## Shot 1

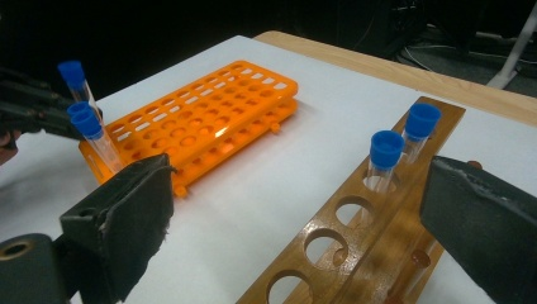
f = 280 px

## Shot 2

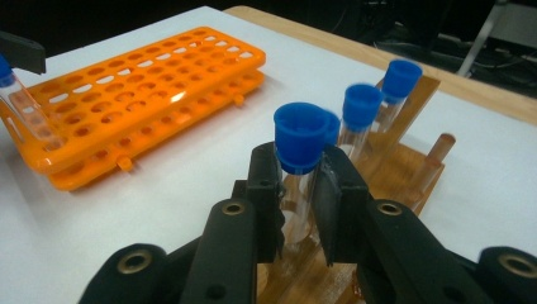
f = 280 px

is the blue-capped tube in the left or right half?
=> right
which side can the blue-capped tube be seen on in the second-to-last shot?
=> right
